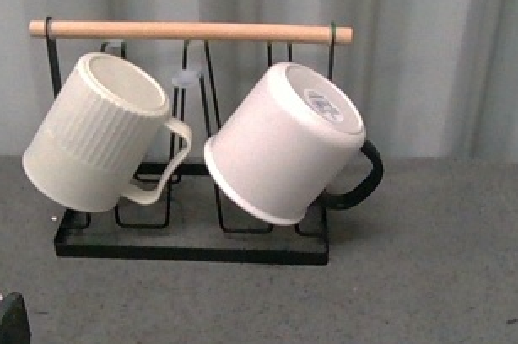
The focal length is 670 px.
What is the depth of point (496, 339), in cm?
47.8
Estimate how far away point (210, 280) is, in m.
0.532
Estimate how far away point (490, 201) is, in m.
0.636
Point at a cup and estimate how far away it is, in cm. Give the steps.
Location: (103, 122)
Opposite edges: (74, 208), (150, 76)
Span in the image = √((150 − 74)² + (208 − 76)²) = 152 px
Actual span ≈ 11.4 cm
Depth = focal length × actual span ÷ span in the image = 670 × 11.4 ÷ 152 = 50.2 cm
